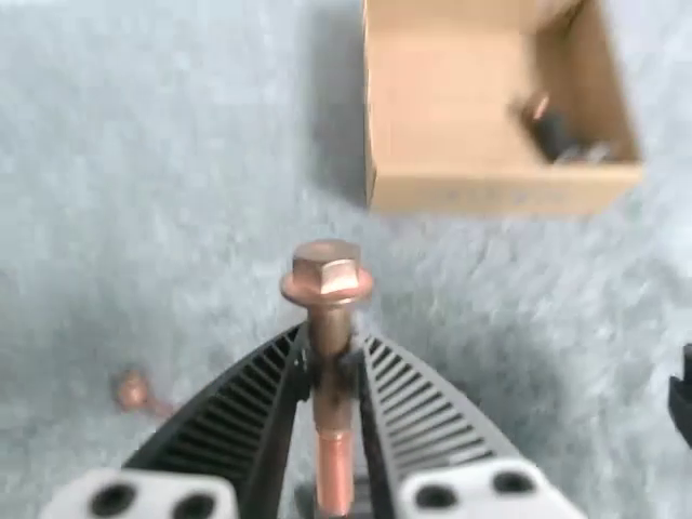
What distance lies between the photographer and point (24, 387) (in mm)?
268

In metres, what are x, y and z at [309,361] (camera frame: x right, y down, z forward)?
(-0.009, 0.025, 0.118)

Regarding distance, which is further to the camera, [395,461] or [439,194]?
[439,194]

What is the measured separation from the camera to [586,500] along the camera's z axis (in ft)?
0.814

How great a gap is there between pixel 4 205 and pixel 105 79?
108 millimetres

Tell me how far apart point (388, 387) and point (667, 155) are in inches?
12.45

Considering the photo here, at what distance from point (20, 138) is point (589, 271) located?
0.373m

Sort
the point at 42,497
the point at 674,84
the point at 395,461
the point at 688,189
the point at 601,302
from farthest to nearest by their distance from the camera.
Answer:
the point at 674,84 → the point at 688,189 → the point at 601,302 → the point at 42,497 → the point at 395,461

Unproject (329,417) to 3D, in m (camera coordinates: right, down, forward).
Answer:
(-0.004, 0.039, 0.119)

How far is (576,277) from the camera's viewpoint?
11.49 inches

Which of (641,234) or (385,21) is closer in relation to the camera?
(641,234)

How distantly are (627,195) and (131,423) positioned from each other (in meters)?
0.325

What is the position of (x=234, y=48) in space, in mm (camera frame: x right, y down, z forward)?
(-79, -151, 349)

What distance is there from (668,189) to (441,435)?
30.6 centimetres

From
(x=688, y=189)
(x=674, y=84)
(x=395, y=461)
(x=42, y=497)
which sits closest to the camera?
(x=395, y=461)

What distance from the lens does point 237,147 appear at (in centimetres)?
32.2

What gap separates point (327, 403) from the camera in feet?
0.391

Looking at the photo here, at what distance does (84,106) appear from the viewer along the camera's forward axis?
33.2 cm

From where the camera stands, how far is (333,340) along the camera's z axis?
115 mm

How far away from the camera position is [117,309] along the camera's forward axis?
11.16 inches

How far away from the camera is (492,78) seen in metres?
0.340

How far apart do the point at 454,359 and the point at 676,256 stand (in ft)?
0.500
